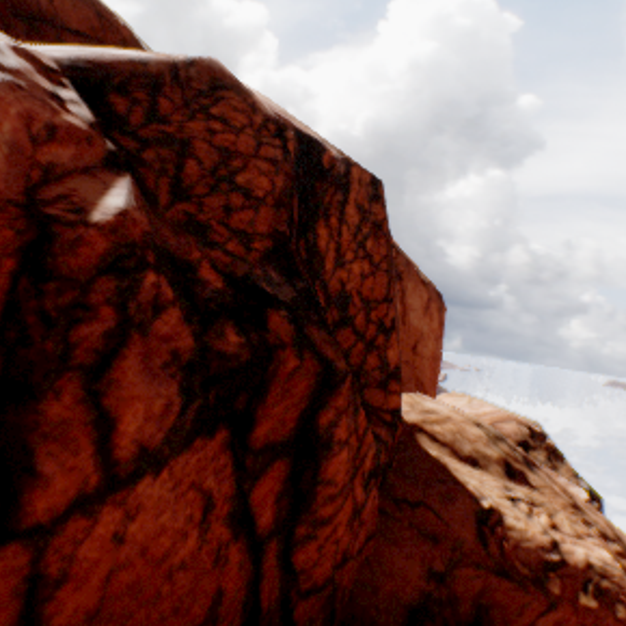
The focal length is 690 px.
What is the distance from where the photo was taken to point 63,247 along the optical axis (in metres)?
6.45

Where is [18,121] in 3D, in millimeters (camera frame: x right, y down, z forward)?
(-3000, -1944, 6552)

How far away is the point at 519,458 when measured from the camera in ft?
63.1

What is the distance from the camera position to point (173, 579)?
299 inches

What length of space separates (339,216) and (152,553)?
6.73 metres

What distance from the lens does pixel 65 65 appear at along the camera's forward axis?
882 cm

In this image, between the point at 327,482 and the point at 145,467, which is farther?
the point at 327,482

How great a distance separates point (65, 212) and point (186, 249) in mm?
1833

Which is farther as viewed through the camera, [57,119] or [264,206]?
[264,206]

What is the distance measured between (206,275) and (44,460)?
113 inches

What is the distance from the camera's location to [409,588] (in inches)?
484

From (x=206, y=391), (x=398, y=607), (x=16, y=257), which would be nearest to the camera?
(x=16, y=257)

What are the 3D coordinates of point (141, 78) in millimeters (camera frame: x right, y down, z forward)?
(-2491, -3395, 9406)

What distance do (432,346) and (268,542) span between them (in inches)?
1050

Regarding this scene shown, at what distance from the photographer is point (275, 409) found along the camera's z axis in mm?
8571

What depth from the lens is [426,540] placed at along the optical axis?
12958mm

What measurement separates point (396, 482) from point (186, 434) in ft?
23.2

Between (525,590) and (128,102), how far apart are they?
10606 mm

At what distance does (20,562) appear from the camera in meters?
5.95

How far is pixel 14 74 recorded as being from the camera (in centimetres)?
711

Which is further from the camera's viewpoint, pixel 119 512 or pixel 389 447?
pixel 389 447

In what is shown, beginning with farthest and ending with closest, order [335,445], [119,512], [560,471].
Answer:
[560,471], [335,445], [119,512]

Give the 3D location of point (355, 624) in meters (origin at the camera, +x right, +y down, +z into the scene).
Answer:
(0.56, 4.65, 11.43)
